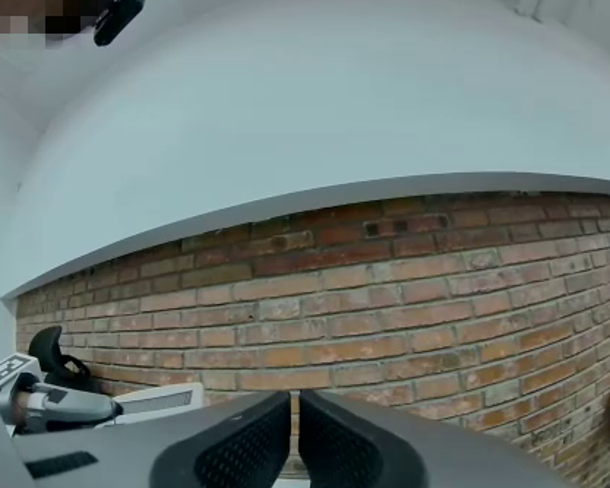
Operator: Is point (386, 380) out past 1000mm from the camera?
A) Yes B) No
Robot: B
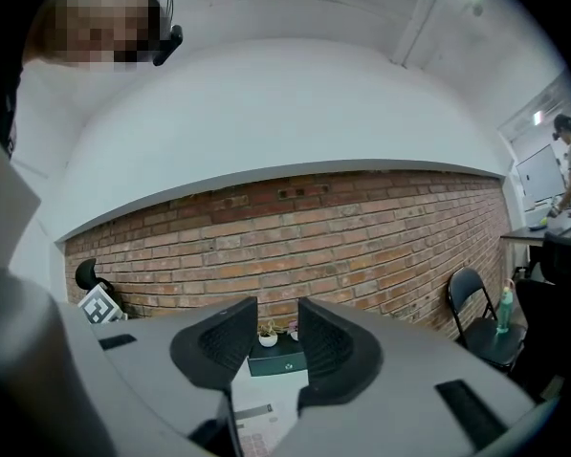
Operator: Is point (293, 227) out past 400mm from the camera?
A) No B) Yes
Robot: B
